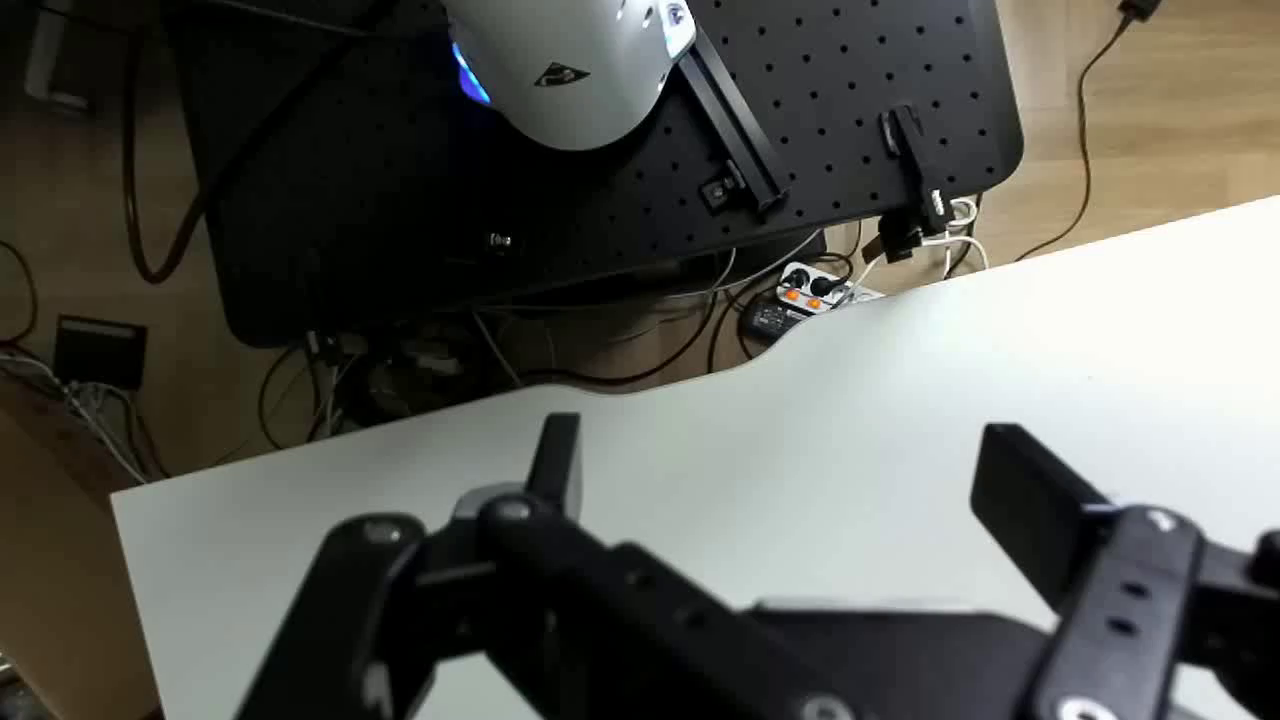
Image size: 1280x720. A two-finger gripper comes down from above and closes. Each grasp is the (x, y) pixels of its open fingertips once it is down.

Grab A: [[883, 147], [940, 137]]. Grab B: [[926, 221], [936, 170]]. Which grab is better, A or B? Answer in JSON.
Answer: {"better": "A", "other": "too_narrow"}

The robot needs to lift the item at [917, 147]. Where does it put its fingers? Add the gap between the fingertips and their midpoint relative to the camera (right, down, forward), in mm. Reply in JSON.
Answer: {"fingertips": [[899, 177], [947, 165]], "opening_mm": 39, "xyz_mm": [230, -158, 601]}

